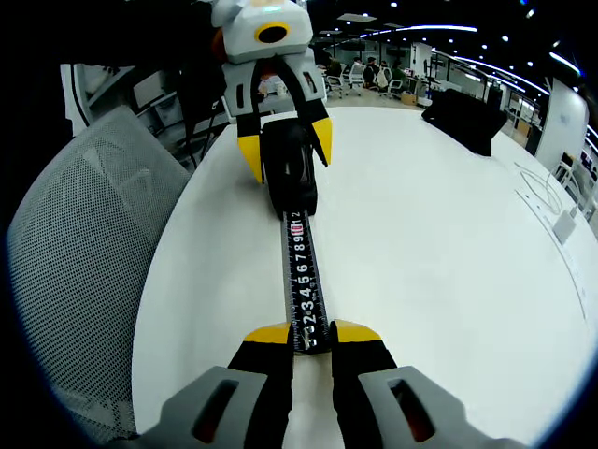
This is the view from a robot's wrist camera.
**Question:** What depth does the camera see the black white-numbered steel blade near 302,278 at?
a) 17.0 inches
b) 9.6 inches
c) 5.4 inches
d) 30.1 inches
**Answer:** c

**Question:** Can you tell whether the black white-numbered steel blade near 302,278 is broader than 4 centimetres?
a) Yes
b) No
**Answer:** b

